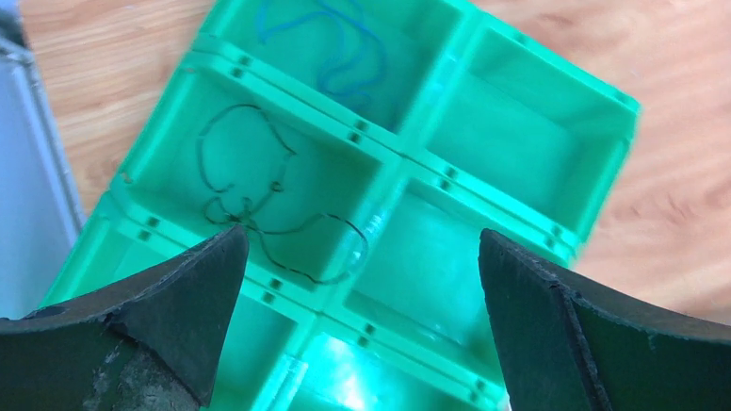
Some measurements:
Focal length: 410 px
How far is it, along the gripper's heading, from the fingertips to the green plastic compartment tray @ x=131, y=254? 8 cm
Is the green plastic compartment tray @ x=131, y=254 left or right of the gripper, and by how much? left: 19 cm
